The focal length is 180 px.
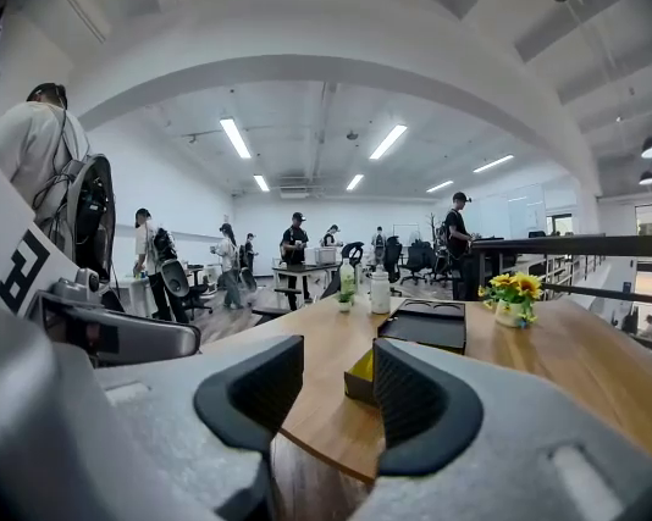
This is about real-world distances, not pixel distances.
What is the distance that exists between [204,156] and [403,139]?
475.5cm

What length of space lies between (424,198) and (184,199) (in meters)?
6.855

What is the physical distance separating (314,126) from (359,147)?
150.6 cm

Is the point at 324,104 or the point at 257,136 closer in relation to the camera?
the point at 324,104

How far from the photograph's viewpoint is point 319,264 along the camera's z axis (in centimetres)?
266.5

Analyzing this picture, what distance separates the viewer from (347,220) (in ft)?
18.666

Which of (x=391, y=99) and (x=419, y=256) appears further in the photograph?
(x=419, y=256)

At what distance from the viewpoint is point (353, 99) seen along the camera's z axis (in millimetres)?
2526

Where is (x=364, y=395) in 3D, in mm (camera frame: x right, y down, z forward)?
(64, 241, 284)

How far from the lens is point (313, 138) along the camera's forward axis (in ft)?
11.616

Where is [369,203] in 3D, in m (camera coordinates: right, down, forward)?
(1.391, -1.855, 5.674)

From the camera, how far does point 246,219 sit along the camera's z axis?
5.834 metres

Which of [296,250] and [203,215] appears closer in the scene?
[296,250]

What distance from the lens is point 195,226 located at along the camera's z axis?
3989mm

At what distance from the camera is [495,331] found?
1.362 feet

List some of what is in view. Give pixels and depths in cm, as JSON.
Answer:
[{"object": "drawer", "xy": [358, 369], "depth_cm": 33.3}, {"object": "box", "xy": [424, 323], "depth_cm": 44.1}]

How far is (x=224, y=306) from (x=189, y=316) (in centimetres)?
70.7

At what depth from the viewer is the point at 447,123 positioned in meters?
2.834
